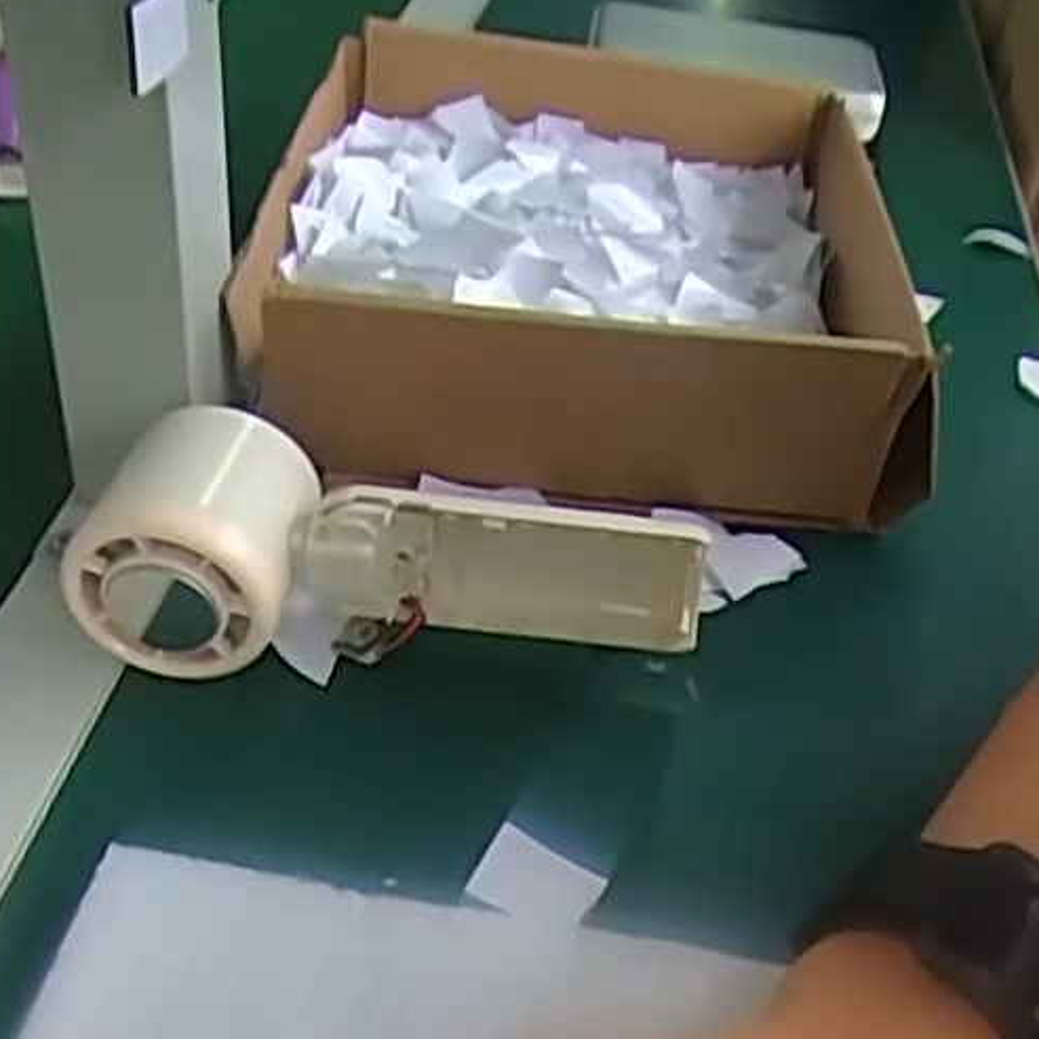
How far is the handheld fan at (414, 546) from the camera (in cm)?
37.0
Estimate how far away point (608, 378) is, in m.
0.47
